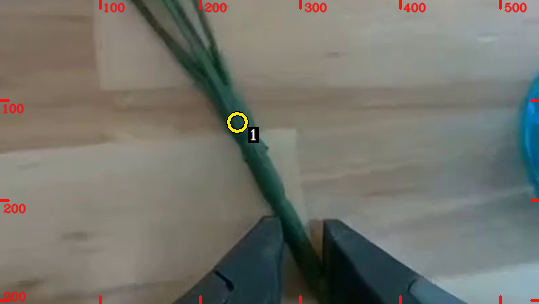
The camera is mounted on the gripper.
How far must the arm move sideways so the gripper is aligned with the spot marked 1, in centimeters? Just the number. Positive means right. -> -1.8
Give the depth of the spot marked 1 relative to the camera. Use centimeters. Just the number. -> 11.0
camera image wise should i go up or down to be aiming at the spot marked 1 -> up
